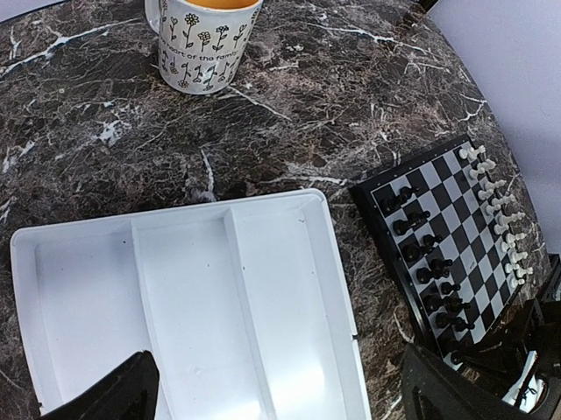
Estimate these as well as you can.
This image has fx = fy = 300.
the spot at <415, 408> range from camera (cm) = 7.8
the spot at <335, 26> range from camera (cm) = 40.7
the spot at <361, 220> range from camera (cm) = 32.0
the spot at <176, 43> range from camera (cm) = 22.2
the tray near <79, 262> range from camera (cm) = 21.8
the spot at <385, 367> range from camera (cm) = 28.2
